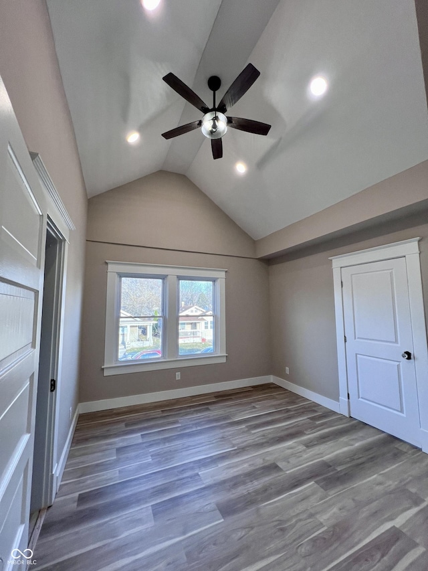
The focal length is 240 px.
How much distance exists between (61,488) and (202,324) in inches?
108

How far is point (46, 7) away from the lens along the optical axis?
1.41 meters

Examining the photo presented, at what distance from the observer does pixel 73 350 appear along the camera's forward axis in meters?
2.77

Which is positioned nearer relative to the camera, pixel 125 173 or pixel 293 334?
pixel 125 173

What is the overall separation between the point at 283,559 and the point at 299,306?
3.22 metres

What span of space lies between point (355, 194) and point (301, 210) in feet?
2.50

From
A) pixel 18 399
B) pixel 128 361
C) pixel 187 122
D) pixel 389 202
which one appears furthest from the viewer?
pixel 128 361

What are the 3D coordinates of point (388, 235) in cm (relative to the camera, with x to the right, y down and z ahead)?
(212, -61, 288)

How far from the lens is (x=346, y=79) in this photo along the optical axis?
2084mm

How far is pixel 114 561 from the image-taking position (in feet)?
4.63

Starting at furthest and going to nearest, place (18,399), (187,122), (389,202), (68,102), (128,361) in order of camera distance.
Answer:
(128,361)
(187,122)
(389,202)
(68,102)
(18,399)

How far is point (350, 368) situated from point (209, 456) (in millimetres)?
2188

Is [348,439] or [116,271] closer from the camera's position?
[348,439]

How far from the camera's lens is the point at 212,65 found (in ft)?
7.71

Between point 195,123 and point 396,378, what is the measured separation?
11.6 ft

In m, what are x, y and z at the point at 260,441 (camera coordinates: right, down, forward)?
(0.52, 1.73, 2.64)

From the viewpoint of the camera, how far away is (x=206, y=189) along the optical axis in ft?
14.2

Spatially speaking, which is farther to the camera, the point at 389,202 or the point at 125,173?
the point at 125,173

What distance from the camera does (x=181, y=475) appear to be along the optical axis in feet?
6.99

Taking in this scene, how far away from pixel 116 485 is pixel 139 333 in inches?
82.4

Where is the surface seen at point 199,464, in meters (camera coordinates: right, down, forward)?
(-0.14, 1.71, 2.28)

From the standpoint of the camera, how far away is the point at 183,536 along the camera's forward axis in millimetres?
1568

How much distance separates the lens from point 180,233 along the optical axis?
416 centimetres
